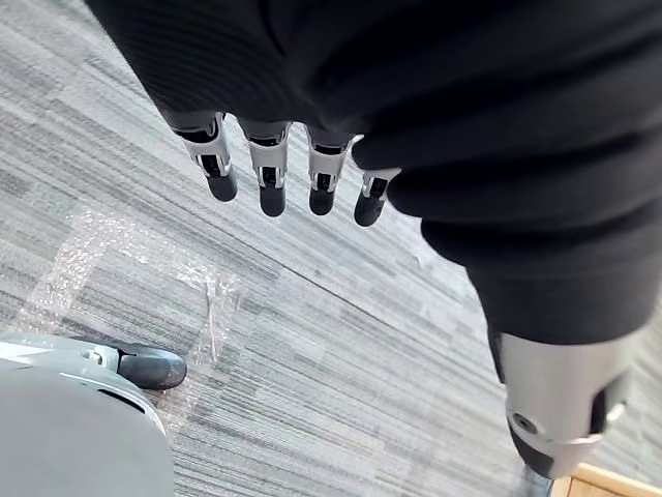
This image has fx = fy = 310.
Query: Work out how far the spot at column 373, row 213 is from the camera's viewpoint.
Result: 0.194 m
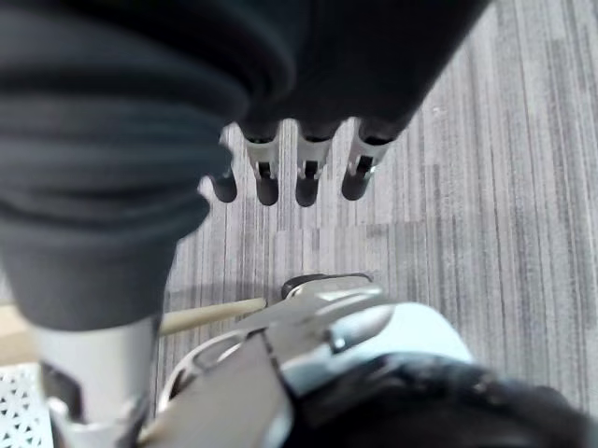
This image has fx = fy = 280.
Query: Work out how far the spot at column 415, row 262 is from the camera's viewpoint.
Result: 0.553 m
